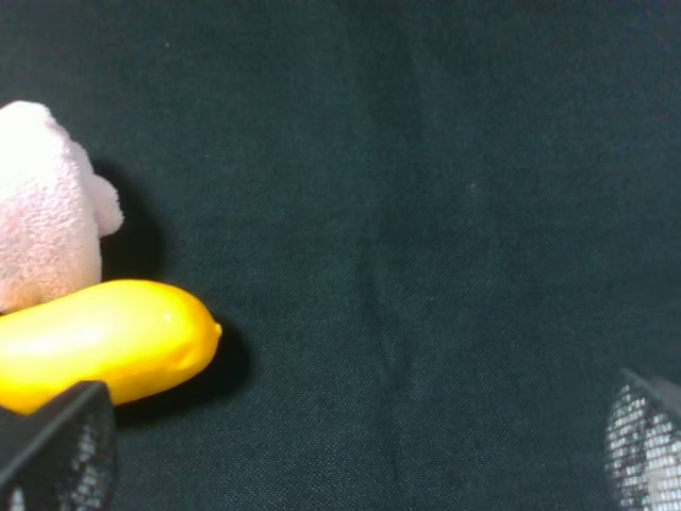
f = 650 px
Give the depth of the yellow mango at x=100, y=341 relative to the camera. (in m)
0.312 meters
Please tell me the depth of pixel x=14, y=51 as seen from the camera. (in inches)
17.3 inches
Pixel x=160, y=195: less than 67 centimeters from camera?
yes
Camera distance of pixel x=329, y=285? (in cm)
39.1 centimeters
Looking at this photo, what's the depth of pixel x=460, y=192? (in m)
0.429 meters
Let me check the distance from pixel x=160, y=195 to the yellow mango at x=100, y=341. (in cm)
12.2 centimeters
